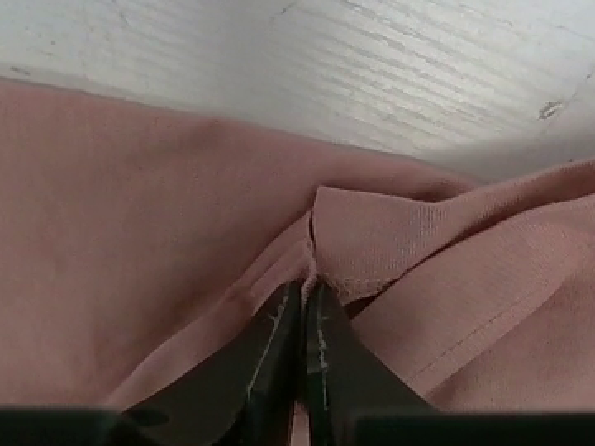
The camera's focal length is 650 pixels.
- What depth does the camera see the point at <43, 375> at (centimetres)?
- 16.5 cm
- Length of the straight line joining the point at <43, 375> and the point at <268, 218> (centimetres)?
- 7.0 cm
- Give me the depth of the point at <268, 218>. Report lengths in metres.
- 0.153 m
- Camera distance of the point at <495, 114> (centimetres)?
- 15.2 cm
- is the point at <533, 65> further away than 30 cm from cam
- no
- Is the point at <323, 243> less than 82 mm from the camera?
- no
